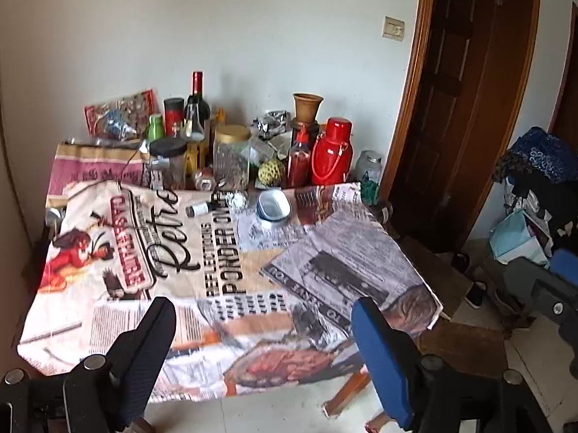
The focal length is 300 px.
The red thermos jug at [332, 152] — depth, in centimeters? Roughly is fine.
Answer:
75 cm
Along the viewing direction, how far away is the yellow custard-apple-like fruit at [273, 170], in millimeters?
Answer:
790 mm
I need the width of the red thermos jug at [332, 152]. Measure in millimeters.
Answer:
105 mm
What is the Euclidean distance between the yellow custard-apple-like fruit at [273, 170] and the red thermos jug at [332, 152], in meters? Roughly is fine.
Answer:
0.16 m
